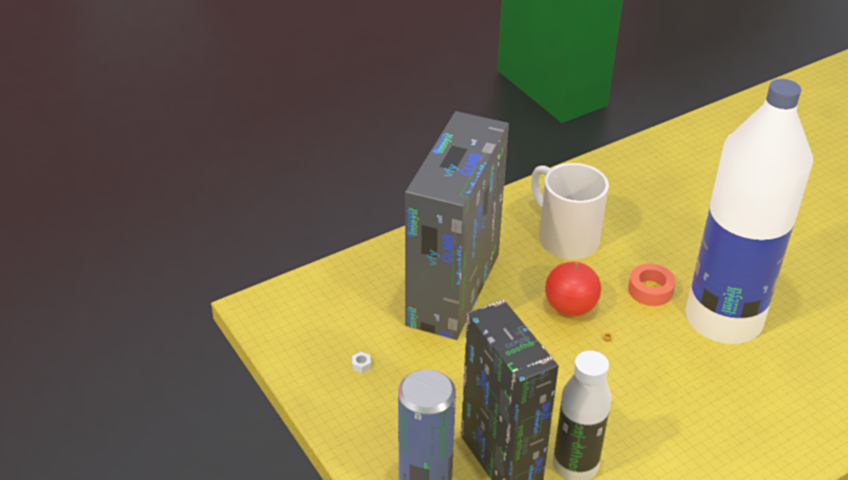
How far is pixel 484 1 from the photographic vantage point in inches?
124.92

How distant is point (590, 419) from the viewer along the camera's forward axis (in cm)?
104.6

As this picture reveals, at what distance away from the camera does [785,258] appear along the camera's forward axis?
4.461 feet

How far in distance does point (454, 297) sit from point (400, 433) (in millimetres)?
207

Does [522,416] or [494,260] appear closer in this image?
[522,416]

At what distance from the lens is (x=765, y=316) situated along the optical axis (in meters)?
1.250

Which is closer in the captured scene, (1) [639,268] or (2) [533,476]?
(2) [533,476]

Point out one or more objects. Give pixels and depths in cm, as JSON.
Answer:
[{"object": "bottle", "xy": [750, 219], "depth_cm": 113.6}]

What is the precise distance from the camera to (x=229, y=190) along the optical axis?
99.35 inches

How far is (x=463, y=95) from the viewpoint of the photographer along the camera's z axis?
2818 millimetres

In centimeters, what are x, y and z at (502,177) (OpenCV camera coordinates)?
(8.9, -7.1, 126.8)

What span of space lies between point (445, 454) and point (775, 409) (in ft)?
1.222

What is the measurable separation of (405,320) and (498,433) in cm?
24.4

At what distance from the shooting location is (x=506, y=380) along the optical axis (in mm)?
997

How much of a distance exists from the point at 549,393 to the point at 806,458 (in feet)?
1.031

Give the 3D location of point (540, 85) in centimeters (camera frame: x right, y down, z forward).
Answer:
(28.5, -37.8, 275.1)

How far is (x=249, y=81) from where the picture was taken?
285.5 centimetres
